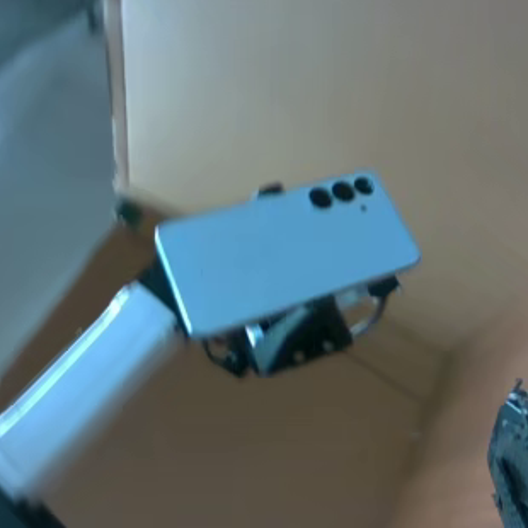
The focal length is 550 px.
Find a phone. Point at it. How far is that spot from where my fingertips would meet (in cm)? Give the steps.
Where the fingertips would meet: pixel (224, 423), depth ≈ 9.5 cm
Phone: pixel (263, 254), depth ≈ 31.3 cm
Forward = object depth − fingertip depth = 31.3 − 9.5 = 21.8 cm
Right of the fingertips ≈ 2.1 cm
Down from the fingertips ≈ -1.5 cm
Distance = √(forward² + right² + down²) = √(21.8² + 2.1² + (-1.5)²) = 22.0 cm
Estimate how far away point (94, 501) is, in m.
0.894
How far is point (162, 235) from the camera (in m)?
0.311
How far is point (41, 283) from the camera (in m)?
2.868
